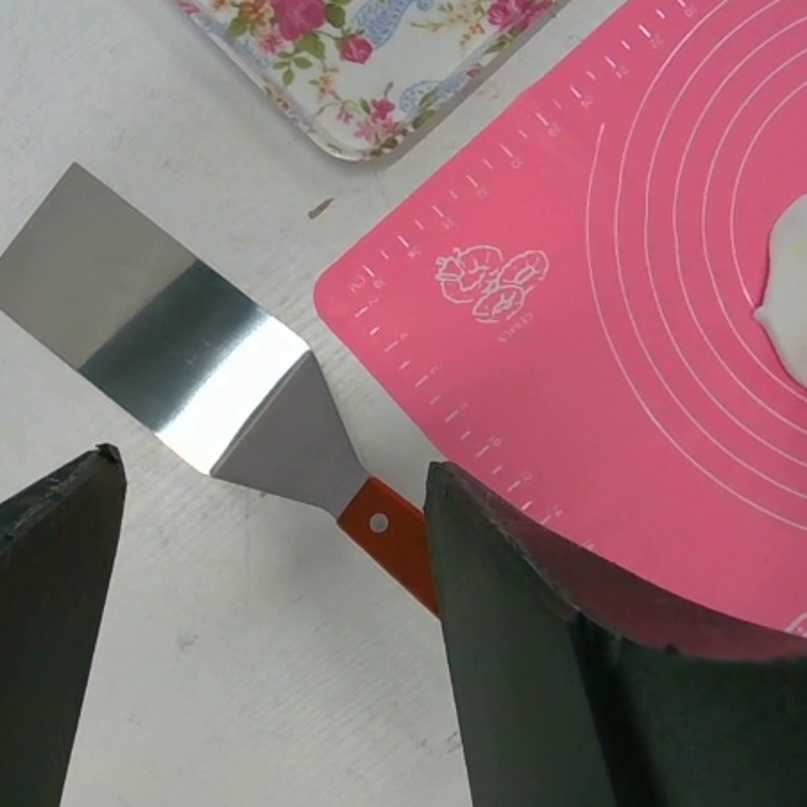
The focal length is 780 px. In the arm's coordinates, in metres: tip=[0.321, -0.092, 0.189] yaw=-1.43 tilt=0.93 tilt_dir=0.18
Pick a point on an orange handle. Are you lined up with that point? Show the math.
Orange handle: pixel (382, 521)
Spot straight below the gripper: (310, 444)
Error right in the image: about 0.028 m
Error up in the image: about -0.025 m
Image right, in the arm's axes = (cos(yaw), sin(yaw)) = (cos(-1.43), sin(-1.43)) = (0.140, -0.990)
Image up, in the arm's axes = (-sin(yaw), cos(yaw)) = (0.990, 0.140)
Move = error right * image right + error up * image up = 0.028 * (0.140, -0.990) + (-0.025) * (0.990, 0.140) = (-0.021, -0.031) m
Target = tip + move = (0.321, -0.092) + (-0.021, -0.031) = (0.300, -0.123) m
Distance to move = sqrt((-0.021)^2 + (-0.031)^2) = 0.037 m
Lined up (within 0.02 m)? 0.037 >= 0.02, so no
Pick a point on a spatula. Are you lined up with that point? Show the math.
Spatula: pixel (156, 328)
Spot straight below the gripper: (310, 444)
Error right in the image: about -0.067 m
Error up in the image: about 0.049 m
Image right, in the arm's axes = (cos(yaw), sin(yaw)) = (cos(-1.43), sin(-1.43)) = (0.140, -0.990)
Image up, in the arm's axes = (-sin(yaw), cos(yaw)) = (0.990, 0.140)
Move = error right * image right + error up * image up = -0.067 * (0.140, -0.990) + 0.049 * (0.990, 0.140) = (0.039, 0.073) m
Target = tip + move = (0.321, -0.092) + (0.039, 0.073) = (0.360, -0.019) m
Distance to move = sqrt(0.039^2 + 0.073^2) = 0.083 m
Lined up (within 0.02 m)? 0.083 >= 0.02, so no
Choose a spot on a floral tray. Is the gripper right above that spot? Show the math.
Floral tray: pixel (360, 29)
Spot straight below the gripper: (310, 444)
Error right in the image: about 0.020 m
Error up in the image: about 0.175 m
Image right, in the arm's axes = (cos(yaw), sin(yaw)) = (cos(-1.43), sin(-1.43)) = (0.140, -0.990)
Image up, in the arm's axes = (-sin(yaw), cos(yaw)) = (0.990, 0.140)
Move = error right * image right + error up * image up = 0.020 * (0.140, -0.990) + 0.175 * (0.990, 0.140) = (0.176, 0.005) m
Target = tip + move = (0.321, -0.092) + (0.176, 0.005) = (0.497, -0.087) m
Distance to move = sqrt(0.176^2 + 0.005^2) = 0.176 m
Lined up (within 0.02 m)? 0.176 >= 0.02, so no
